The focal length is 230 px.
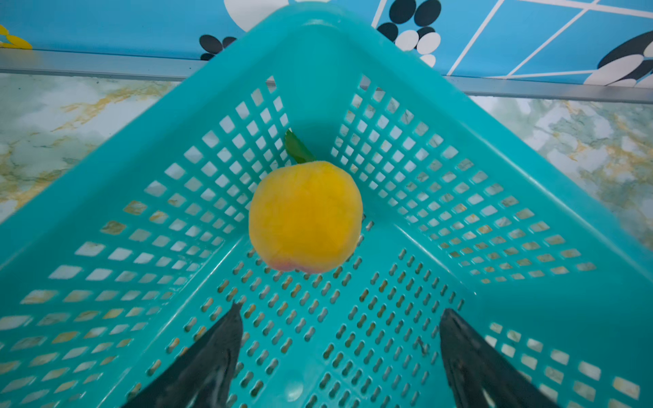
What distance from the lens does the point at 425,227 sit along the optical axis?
0.194m

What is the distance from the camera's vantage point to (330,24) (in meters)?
0.129

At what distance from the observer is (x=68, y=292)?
0.329 feet

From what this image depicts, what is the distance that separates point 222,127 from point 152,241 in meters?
0.072

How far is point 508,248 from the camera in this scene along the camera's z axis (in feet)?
0.533

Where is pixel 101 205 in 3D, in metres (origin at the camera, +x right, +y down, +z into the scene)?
(-0.097, 0.005, 0.094)

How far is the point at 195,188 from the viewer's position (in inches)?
5.48

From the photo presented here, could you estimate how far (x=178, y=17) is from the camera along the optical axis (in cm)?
20.3

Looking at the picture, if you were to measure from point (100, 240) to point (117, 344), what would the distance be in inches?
3.52

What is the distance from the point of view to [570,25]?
0.247 metres

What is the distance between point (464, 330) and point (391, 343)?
127 mm

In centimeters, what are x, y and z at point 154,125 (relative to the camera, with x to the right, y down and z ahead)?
(-8.0, -2.7, 10.0)

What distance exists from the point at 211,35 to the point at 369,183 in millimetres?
202

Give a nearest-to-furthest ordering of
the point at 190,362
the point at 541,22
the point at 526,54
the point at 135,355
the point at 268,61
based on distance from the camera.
the point at 190,362
the point at 268,61
the point at 135,355
the point at 541,22
the point at 526,54

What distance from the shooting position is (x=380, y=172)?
187 mm

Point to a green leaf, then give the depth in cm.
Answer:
(297,149), 18.2 cm

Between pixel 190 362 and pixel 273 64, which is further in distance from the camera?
pixel 273 64

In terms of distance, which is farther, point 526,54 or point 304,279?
point 526,54
